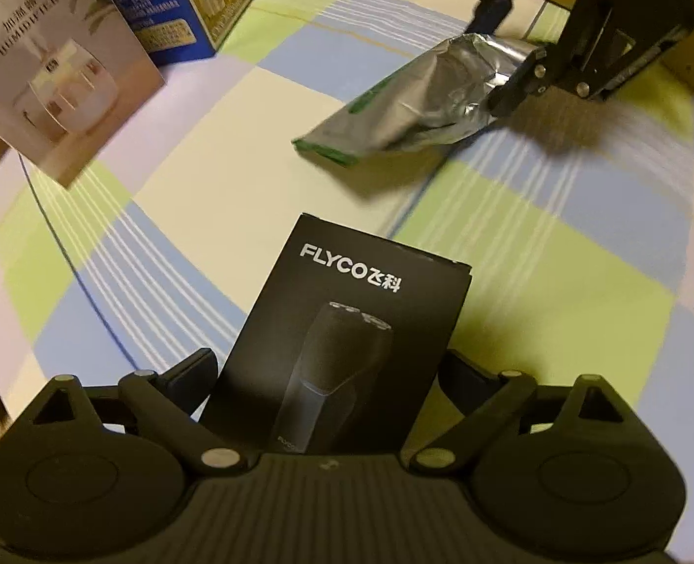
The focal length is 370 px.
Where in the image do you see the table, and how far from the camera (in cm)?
[265,149], 22.1 cm

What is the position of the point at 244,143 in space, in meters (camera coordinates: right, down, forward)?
(-0.067, -0.091, 0.225)

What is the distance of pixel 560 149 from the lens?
0.634 feet

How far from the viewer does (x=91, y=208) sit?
0.753ft

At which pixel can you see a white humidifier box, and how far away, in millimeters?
(44,71), 159 millimeters

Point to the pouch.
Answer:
[412, 110]

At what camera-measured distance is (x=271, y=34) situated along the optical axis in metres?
0.262

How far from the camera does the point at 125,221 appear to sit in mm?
220

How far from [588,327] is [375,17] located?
0.927 feet

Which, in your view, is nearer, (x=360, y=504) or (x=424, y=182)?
(x=360, y=504)

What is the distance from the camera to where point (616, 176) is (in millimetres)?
182

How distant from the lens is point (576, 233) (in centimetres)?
17.6

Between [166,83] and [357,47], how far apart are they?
169mm

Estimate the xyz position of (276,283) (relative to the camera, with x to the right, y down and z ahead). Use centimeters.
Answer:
(-2.7, 0.1, 13.7)

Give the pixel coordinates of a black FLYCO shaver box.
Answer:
[348, 346]

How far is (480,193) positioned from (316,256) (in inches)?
4.30

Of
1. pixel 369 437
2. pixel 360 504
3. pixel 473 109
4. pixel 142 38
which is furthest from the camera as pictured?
pixel 142 38

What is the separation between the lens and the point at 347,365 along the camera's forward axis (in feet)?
0.397

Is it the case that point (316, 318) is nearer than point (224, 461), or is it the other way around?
point (224, 461)

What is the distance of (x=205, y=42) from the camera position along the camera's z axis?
24.7cm

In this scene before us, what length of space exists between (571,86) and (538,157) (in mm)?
62

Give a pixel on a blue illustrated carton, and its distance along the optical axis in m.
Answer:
[191,7], 0.211 m
